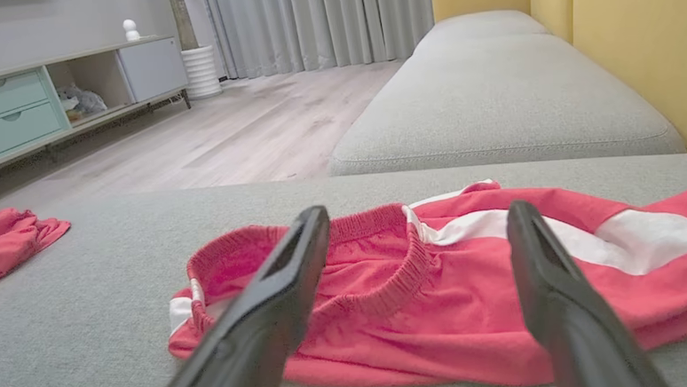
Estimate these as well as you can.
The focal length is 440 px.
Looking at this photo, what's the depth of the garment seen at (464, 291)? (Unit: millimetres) about 243 millimetres
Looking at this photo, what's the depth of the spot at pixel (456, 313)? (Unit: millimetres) about 239 millimetres
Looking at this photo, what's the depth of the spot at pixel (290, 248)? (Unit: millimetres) about 99 millimetres
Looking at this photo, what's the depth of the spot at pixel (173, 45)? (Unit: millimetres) about 3087 millimetres
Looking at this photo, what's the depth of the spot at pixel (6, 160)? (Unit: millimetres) about 2091 millimetres
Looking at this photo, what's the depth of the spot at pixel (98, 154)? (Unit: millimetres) about 2488 millimetres
